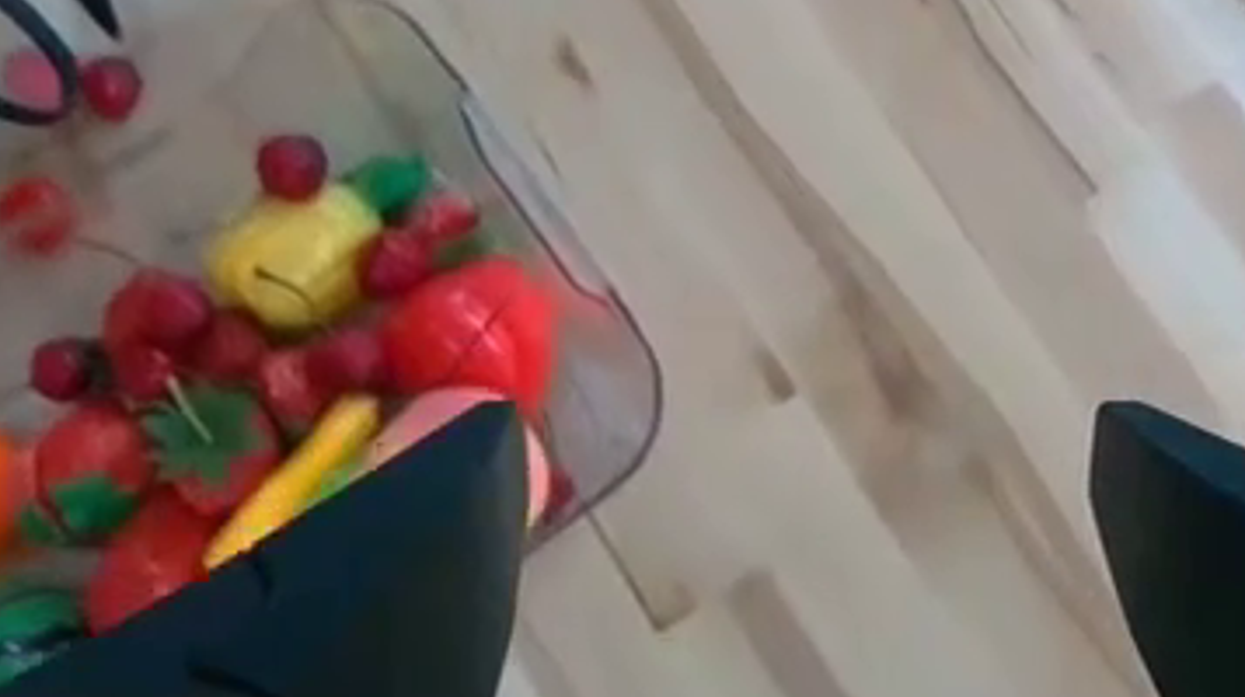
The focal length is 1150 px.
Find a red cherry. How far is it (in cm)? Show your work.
Location: (36, 221)
Opposite edges: (6, 185), (65, 244)
Size in pixels = sqrt((65 - 6)^2 + (244 - 185)^2) = 83 px
Real size: about 2.8 cm
Distance = focal length * real size / size in pixels = 1150 * 2.8 / 83 = 38.8 cm
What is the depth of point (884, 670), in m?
0.394
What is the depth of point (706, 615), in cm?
39.4
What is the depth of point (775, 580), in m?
0.400
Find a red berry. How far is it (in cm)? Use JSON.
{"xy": [294, 158], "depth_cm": 36.9}
